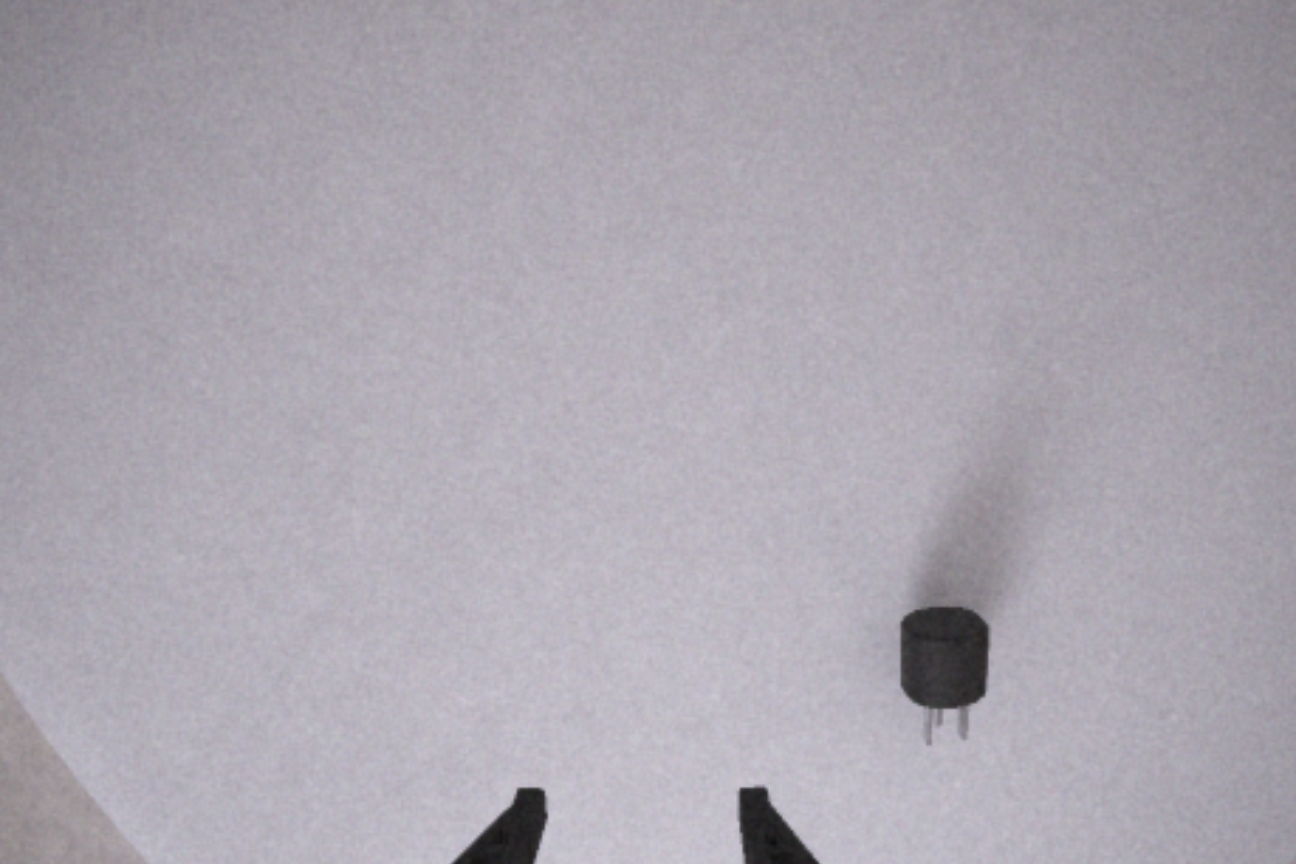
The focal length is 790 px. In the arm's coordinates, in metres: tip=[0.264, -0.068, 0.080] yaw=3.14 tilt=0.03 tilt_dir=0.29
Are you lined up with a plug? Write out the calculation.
Plug: pixel (944, 662)
Going straight down, the gripper lands at: (659, 664)
Error right in the picture ≈ 0.090 m
Error up in the picture ≈ 0.010 m
Picture right, in the arm's axes = (cos(yaw), sin(yaw)) = (cos(3.14), sin(3.14)) = (-1.000, 0.002)
Picture up, in the arm's axes = (-sin(yaw), cos(yaw)) = (-0.002, -1.000)
Move = error right × picture right + error up × picture up = 0.090 × (-1.000, 0.002) + 0.010 × (-0.002, -1.000) = (-0.090, -0.010) m
Goal = tip + move = (0.264, -0.068) + (-0.090, -0.010) = (0.174, -0.078) m
Distance to move = √((-0.090)² + (-0.010)²) = 0.091 m
Lined up (within 0.02 m)? 0.091 ≥ 0.02, so no
